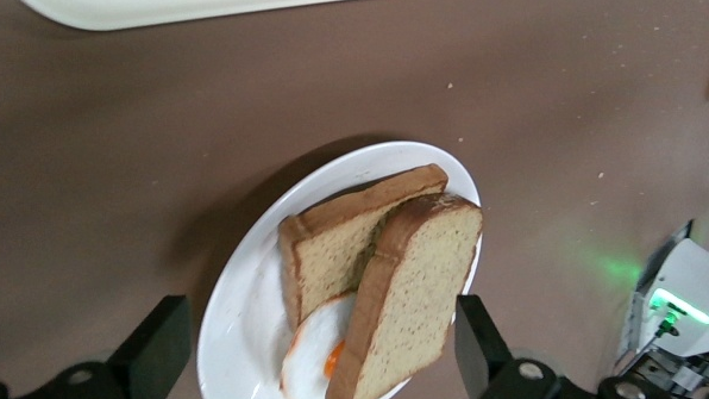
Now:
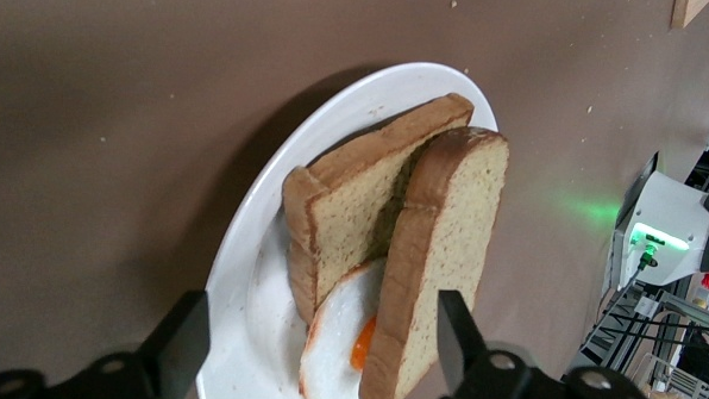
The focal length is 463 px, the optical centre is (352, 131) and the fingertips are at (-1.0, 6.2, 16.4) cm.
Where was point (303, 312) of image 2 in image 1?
[291, 325]
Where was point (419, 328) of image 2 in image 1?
[378, 352]
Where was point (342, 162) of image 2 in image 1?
[326, 214]
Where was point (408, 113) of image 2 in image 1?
[390, 178]
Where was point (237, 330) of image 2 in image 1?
[234, 331]
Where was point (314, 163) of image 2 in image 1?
[306, 212]
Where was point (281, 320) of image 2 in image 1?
[274, 328]
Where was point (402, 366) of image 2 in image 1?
[360, 381]
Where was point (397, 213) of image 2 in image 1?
[370, 258]
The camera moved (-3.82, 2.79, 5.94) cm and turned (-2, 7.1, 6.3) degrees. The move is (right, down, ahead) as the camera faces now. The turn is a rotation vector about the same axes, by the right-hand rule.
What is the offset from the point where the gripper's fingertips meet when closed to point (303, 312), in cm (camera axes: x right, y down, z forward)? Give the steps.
Match in image 1: (291, 325)
Lens distortion: small
Corrected for the turn = (291, 325) rotated by (2, -7.1, -6.3) degrees = (254, 319)
Shift in x = 254 - 303 = -49 px
Pixels from centre = 254 - 352 = -98 px
Depth = (focal length × move right - pixels from centre × move ahead) / shift = (463 × (-3.82) - (-98) × 5.94) / (-49) = (-1768.66 - (-582.12)) / (-49) = -1186.54 / (-49) = 24.2 cm
Right of the camera = (x - centre x) × depth / focal length = (303 - 352) × 24.2 / 463 = -2.6 cm
Down from the camera = (y - centre y) × depth / focal length = (312 - 131) × 24.2 / 463 = 9.5 cm
From the fingertips = (right, down, depth) - fingertips = (-2.6, 9.5, 24.2) - (-1.0, 6.2, 16.4) = (-1.6, 3.3, 7.8) cm
Would the fingertips close on that exact spot? no
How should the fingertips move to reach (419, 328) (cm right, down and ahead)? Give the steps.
Match in image 1: (378, 352)
Lens distortion: small
Corrected for the turn = (378, 352) rotated by (2, -7.1, -6.3) degrees = (344, 331)
Shift in x = 344 - 419 = -75 px
Pixels from centre = 344 - 352 = -8 px
Depth = (focal length × move right - pixels from centre × move ahead) / shift = (463 × (-3.82) - (-8) × 5.94) / (-75) = (-1768.66 - (-47.52)) / (-75) = -1721.14 / (-75) = 22.9 cm
Right of the camera = (x - centre x) × depth / focal length = (419 - 352) × 22.9 / 463 = 3.3 cm
Down from the camera = (y - centre y) × depth / focal length = (328 - 131) × 22.9 / 463 = 9.7 cm
From the fingertips = (right, down, depth) - fingertips = (3.3, 9.7, 22.9) - (-1.0, 6.2, 16.4) = (4.3, 3.5, 6.5) cm
Would the fingertips close on that exact spot? no
